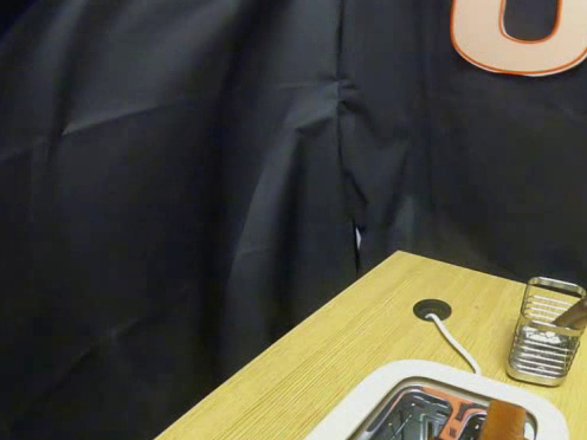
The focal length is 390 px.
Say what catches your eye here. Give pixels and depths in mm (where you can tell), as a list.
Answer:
- white cable (453,342)
- white toaster (356,409): 174 mm
- wire basket (546,335)

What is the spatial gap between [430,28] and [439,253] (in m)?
0.573

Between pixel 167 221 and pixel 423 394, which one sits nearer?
pixel 423 394

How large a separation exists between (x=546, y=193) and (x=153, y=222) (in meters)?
0.680

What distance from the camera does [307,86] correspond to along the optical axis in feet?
2.419

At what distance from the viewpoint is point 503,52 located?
22.22 inches

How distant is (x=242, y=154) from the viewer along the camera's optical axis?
2.335ft

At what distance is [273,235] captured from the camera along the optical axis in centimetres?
77.6

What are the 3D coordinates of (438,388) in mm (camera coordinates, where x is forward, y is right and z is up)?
(180, 73, -105)

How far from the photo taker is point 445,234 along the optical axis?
795 millimetres

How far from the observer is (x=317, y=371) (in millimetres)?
417

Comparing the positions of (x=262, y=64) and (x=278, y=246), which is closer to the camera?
(x=262, y=64)

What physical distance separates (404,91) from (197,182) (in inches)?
18.22

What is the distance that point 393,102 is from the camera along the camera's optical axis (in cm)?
78.9

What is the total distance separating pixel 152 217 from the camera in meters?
0.629

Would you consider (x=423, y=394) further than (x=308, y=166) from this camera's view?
No

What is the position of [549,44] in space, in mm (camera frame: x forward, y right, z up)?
(491, 369, 367)

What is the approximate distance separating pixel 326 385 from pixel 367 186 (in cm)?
56.4
